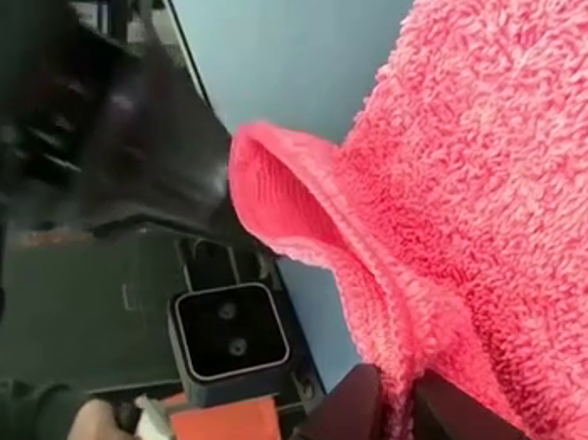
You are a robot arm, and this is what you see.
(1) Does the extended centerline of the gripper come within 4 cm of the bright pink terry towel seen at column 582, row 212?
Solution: No
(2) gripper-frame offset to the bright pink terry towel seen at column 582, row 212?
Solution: 4.1 cm right / 3.2 cm up / 1.7 cm forward
